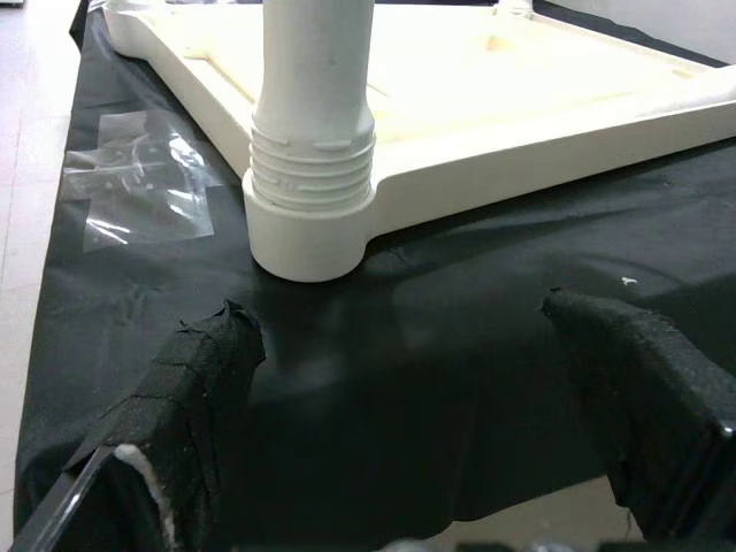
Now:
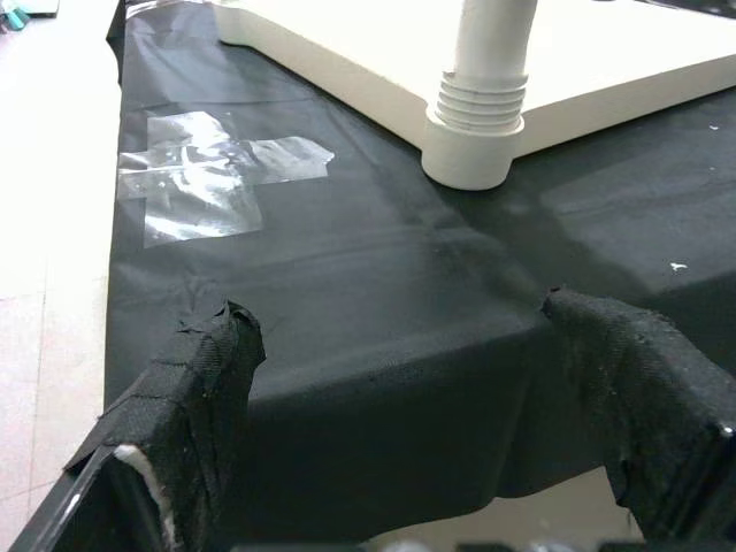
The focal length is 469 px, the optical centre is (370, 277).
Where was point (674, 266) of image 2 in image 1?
[624, 280]
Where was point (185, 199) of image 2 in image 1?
[132, 202]
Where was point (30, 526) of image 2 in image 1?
on the gripper
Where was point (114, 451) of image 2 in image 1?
on the gripper
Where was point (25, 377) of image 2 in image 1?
out of view
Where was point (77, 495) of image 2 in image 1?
on the gripper
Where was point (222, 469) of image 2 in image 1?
on the gripper
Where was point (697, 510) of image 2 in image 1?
on the gripper
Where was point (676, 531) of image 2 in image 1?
on the gripper
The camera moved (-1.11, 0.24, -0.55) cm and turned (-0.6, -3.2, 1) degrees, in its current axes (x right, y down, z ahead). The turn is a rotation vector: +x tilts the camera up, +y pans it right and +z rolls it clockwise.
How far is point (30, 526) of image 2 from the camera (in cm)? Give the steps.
Same point in image 1: it moves with the camera, so can't triangulate
Depth by eye ≈ 5.3 cm
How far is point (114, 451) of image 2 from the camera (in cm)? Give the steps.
Same point in image 1: it moves with the camera, so can't triangulate
Depth by eye ≈ 5.8 cm
